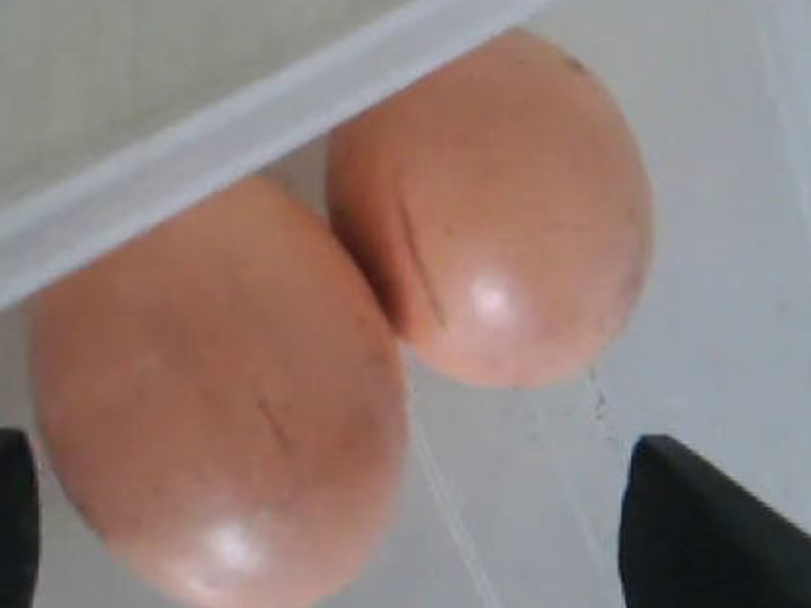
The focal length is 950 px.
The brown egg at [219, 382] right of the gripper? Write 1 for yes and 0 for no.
0
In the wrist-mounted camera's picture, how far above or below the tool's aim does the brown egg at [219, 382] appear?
up: 2.3 centimeters
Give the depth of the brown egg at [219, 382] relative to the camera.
10.0 centimeters
